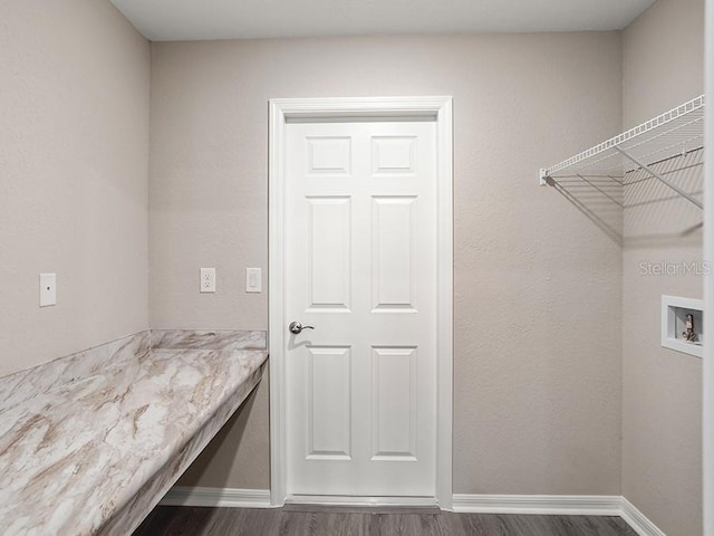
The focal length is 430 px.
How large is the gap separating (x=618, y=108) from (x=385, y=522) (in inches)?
92.2

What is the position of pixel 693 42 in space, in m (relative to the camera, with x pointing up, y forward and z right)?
(0.88, 1.70, 1.32)

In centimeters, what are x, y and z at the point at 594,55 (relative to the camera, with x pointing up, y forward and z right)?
(106, 216, 119)

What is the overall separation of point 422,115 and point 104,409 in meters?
1.89

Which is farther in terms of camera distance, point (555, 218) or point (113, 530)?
point (555, 218)

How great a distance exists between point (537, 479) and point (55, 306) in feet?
7.60

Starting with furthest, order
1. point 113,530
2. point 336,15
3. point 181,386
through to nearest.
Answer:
point 336,15 > point 181,386 > point 113,530

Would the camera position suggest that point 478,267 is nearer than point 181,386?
No

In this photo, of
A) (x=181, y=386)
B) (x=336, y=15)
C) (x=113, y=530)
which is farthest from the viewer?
(x=336, y=15)

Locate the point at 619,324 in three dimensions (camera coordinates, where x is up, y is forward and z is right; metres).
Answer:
(-0.28, 2.17, 1.32)

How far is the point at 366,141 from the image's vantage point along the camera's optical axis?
2262 millimetres

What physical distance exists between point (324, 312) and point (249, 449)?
2.64 ft

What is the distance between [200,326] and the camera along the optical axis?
7.39 feet

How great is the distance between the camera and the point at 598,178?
85.4 inches

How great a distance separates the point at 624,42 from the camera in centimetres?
215

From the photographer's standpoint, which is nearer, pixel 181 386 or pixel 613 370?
pixel 181 386

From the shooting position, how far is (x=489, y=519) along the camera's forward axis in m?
2.13

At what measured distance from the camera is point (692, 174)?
5.61ft

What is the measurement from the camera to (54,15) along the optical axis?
1.60m

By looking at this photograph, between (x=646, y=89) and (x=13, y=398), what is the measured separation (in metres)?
2.81

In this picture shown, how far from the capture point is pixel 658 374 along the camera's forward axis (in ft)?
6.29

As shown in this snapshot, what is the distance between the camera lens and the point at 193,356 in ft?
7.00

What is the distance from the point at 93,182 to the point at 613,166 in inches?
95.4
